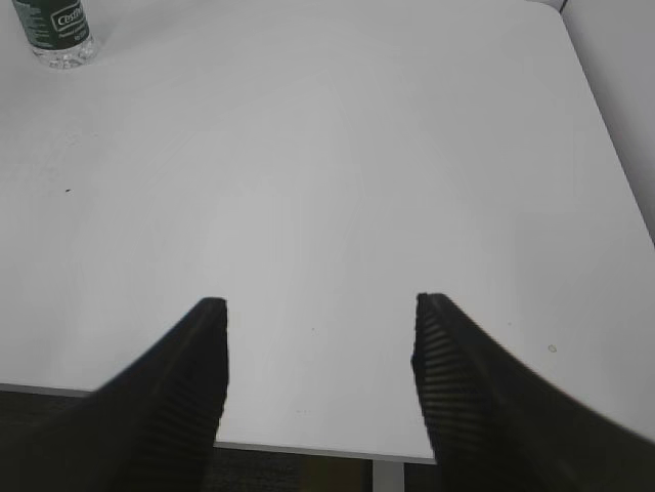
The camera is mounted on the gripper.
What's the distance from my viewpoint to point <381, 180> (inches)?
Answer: about 17.8 inches
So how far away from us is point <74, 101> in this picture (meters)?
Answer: about 0.477 meters
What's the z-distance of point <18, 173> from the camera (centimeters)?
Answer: about 42.1 centimeters
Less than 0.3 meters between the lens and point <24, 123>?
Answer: no
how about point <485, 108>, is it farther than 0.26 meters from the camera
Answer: yes
